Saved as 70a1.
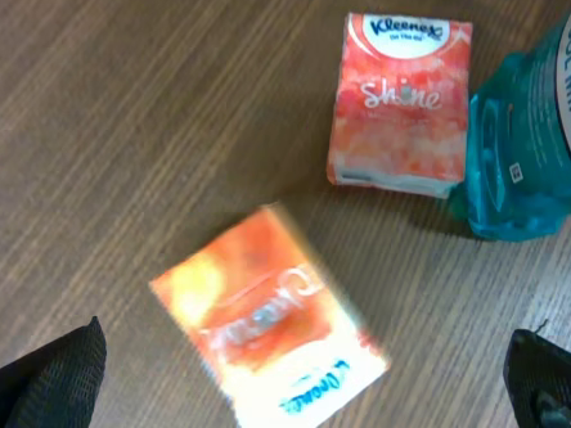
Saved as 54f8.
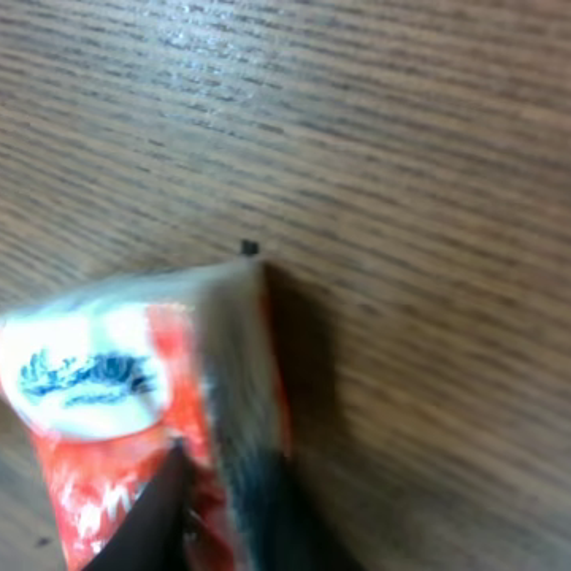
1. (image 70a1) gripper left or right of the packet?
Left
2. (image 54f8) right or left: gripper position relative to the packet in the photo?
Right
